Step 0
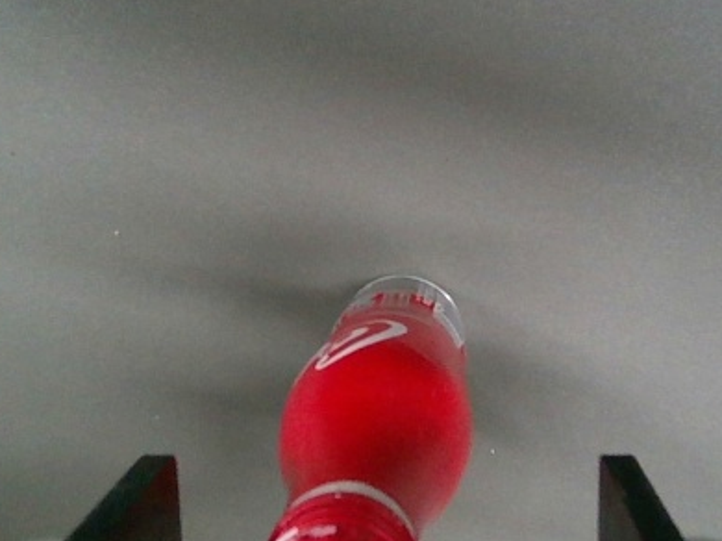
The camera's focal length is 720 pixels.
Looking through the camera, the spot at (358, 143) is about 286 mm away.
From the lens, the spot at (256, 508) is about 314 mm away.
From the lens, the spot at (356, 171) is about 288 mm away.
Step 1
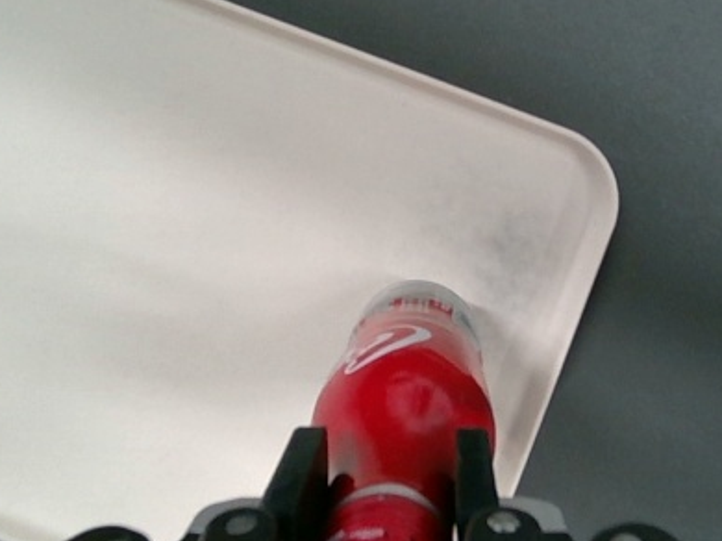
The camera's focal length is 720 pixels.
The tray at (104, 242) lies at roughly 346 mm from the camera.
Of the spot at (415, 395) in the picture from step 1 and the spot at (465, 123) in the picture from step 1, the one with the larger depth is the spot at (465, 123) in the picture from step 1.
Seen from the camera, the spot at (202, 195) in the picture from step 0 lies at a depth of 296 mm.
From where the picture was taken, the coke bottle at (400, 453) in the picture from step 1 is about 141 mm away.
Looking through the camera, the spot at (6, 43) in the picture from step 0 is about 295 mm away.
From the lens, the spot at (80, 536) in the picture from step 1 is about 111 mm away.
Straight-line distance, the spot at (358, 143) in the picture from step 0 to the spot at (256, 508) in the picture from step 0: 160 mm.
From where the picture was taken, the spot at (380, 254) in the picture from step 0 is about 292 mm away.
